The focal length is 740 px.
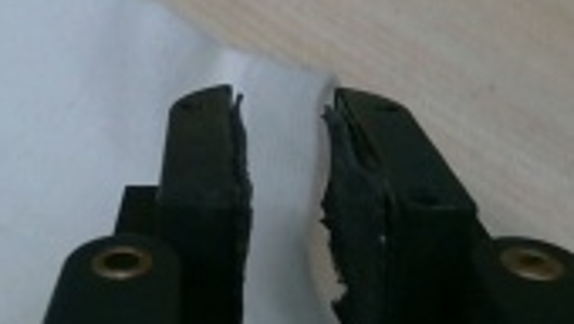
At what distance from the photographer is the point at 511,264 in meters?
0.069

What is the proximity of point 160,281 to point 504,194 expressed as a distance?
93mm

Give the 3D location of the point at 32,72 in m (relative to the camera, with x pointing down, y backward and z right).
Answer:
(-0.020, -0.156, -0.056)

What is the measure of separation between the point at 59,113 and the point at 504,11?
3.80 inches

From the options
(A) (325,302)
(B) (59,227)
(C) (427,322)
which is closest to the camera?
(C) (427,322)

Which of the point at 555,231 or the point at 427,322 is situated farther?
the point at 555,231

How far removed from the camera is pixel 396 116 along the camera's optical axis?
0.291ft

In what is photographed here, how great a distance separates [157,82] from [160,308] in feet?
0.317

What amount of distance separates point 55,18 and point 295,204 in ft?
0.251

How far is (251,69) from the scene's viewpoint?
0.150 meters

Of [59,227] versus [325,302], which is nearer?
[325,302]

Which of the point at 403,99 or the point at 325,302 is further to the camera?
the point at 403,99

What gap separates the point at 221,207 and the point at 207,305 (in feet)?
0.033

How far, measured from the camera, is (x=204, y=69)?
0.502 feet

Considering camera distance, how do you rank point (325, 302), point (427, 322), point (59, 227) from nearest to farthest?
point (427, 322) < point (325, 302) < point (59, 227)

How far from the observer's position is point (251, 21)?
159mm

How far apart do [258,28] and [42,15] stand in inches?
1.96

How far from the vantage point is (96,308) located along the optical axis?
6.1 centimetres

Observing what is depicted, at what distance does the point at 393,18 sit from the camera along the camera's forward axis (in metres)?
0.157

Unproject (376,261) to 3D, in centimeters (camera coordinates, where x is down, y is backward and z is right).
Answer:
(1.0, -7.6, 0.9)

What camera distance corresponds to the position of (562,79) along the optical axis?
0.151 metres

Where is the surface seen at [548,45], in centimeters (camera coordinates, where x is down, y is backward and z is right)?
(-2.4, -15.4, 5.3)

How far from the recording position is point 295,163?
123 mm
